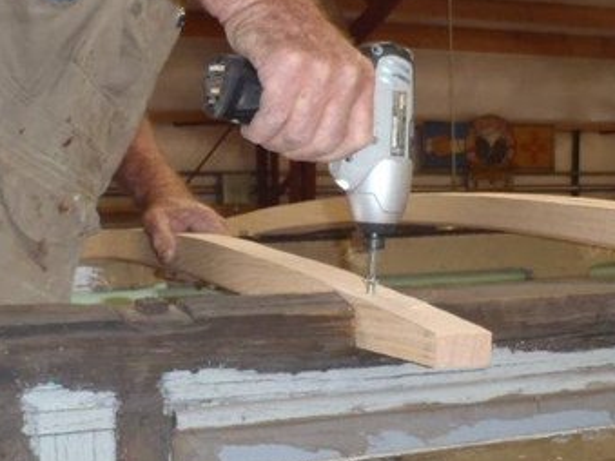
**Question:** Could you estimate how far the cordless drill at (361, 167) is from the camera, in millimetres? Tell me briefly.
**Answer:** 993 millimetres, roughly.

